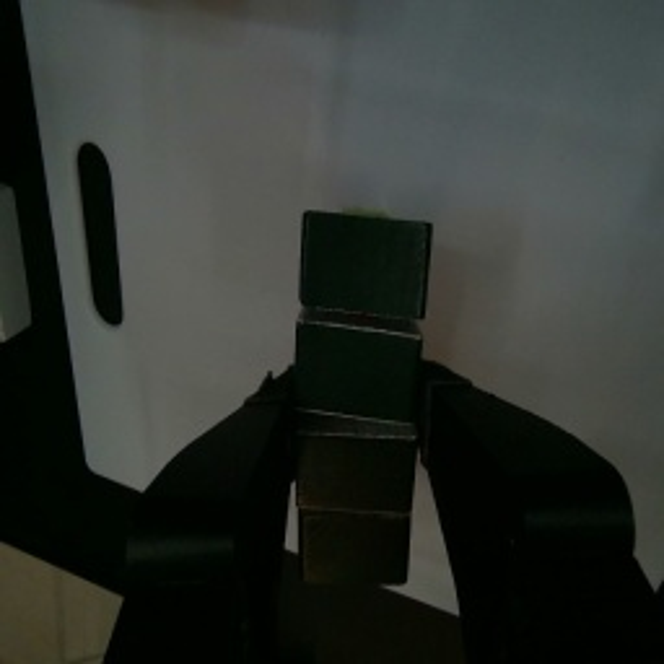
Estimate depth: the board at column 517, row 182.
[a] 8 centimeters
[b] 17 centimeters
[b]
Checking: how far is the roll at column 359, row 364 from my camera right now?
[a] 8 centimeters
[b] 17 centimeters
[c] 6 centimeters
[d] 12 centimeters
[d]
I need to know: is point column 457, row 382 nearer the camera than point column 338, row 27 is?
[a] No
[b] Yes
[b]
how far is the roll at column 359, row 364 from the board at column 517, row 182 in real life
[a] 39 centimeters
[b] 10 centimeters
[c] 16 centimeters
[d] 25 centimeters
[b]
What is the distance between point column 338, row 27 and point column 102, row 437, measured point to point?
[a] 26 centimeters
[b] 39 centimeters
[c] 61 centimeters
[a]
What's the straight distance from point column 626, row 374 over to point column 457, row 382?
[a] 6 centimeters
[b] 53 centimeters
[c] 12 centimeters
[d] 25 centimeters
[c]
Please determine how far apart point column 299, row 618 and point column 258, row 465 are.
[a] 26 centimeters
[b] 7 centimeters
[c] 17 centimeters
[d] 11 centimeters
[a]
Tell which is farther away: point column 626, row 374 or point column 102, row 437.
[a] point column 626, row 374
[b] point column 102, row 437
[b]
